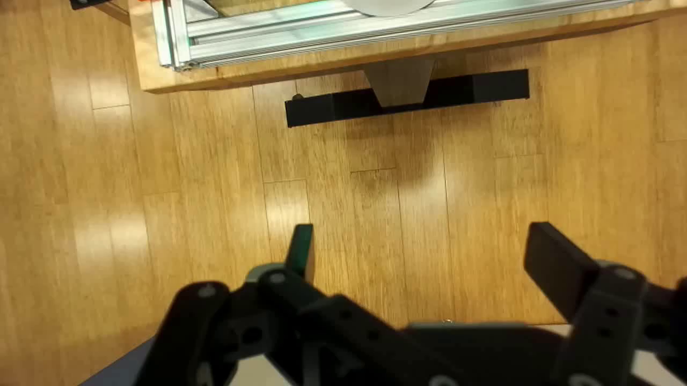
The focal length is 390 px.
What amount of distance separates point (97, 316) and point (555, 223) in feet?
5.175

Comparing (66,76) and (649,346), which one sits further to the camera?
(66,76)

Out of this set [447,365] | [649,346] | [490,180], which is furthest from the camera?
[490,180]

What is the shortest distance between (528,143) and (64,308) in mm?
1689

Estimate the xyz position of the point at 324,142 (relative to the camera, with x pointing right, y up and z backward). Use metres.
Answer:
(-0.065, 0.164, -1.245)

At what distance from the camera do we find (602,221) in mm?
1163

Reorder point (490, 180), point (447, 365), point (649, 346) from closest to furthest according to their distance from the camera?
point (447, 365) < point (649, 346) < point (490, 180)

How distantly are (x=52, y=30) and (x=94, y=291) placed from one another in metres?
0.916

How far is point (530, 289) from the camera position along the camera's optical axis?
3.928 feet

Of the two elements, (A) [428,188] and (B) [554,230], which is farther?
(A) [428,188]

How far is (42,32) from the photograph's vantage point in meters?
1.349

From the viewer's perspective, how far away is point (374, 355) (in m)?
0.078

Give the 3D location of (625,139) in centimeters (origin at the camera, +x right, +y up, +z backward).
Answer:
(80.3, 16.0, -113.2)

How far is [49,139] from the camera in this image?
1.378m

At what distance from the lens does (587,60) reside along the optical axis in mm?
1125

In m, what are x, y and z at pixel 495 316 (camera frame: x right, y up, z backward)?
(0.462, -0.377, -1.215)

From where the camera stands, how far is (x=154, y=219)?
1345 mm

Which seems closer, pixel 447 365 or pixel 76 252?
pixel 447 365

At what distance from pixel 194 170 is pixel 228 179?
0.404 ft

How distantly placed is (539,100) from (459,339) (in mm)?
1229

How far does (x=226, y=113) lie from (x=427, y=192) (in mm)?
689

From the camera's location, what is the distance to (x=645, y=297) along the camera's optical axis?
107mm

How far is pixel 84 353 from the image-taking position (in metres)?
1.443
